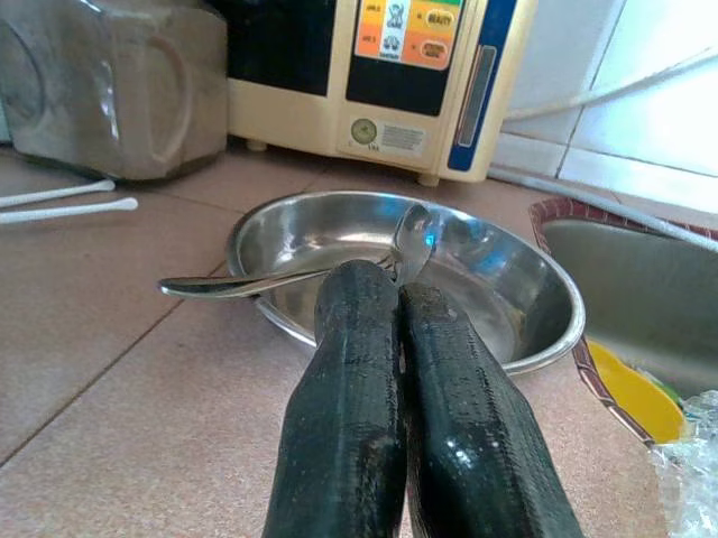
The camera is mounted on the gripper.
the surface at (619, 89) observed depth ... 0.452 metres.
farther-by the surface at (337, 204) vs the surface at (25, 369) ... 0.101 metres.
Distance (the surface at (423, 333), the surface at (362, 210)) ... 0.201 metres.
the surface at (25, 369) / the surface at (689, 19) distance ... 0.567 metres.
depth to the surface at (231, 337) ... 0.193 metres.
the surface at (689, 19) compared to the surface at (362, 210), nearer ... The surface at (362, 210).
